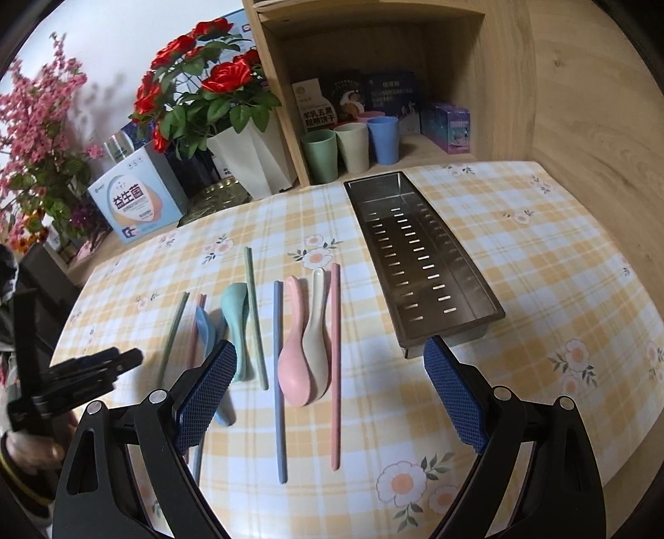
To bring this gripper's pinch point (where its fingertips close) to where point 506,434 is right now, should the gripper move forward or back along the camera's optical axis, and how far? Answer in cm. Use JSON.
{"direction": "back", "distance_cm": 8.1}

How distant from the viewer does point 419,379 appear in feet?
0.648

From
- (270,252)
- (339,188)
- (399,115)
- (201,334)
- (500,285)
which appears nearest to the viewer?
(500,285)

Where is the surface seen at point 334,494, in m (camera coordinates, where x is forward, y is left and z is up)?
(0.145, -0.005, -0.170)

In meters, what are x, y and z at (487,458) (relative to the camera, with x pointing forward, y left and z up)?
(0.043, -0.041, -0.047)

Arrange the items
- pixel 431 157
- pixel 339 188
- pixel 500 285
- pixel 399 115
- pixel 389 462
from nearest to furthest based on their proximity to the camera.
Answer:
1. pixel 389 462
2. pixel 500 285
3. pixel 339 188
4. pixel 431 157
5. pixel 399 115

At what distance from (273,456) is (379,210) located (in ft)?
1.130

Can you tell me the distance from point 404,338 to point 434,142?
618 mm

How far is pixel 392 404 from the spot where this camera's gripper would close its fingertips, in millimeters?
107

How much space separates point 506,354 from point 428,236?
182mm

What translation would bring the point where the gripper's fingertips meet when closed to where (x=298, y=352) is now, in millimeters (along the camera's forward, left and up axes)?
(90, 26, -31)

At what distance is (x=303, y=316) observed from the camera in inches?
10.68

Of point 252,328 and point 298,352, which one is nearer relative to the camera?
point 298,352

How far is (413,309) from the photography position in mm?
247

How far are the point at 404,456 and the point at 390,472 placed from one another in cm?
1.7

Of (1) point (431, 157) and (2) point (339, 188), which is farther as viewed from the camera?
(1) point (431, 157)

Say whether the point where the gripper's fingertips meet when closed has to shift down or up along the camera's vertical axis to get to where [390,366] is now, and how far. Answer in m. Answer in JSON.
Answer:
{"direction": "down", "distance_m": 0.044}

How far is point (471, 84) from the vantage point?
1.258 feet

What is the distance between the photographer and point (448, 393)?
0.083 m

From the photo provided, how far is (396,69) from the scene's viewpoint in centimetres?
55.0

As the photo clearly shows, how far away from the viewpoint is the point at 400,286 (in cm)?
26.9

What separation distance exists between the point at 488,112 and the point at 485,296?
44.9 centimetres

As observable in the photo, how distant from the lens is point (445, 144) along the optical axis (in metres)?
0.524

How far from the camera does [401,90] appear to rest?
1.825 feet

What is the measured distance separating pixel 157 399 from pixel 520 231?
412 mm

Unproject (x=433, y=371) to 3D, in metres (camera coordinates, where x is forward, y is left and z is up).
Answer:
(0.100, -0.046, -0.042)
